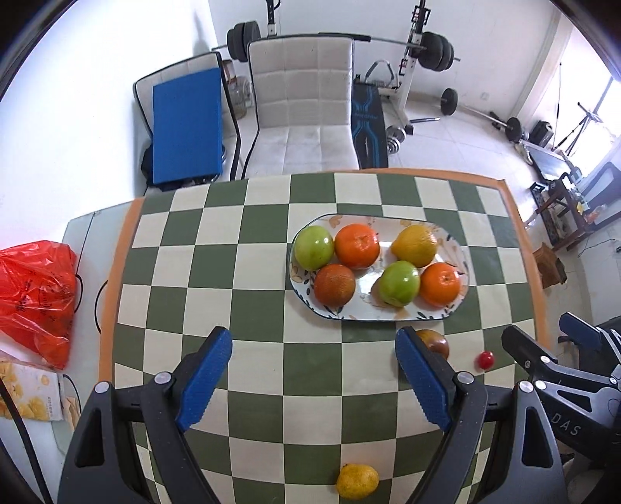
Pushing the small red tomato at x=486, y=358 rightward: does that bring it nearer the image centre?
no
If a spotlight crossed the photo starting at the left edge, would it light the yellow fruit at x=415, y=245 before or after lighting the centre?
after
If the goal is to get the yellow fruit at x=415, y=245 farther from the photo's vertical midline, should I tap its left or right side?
left
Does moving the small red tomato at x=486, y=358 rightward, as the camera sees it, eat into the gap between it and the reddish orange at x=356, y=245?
no
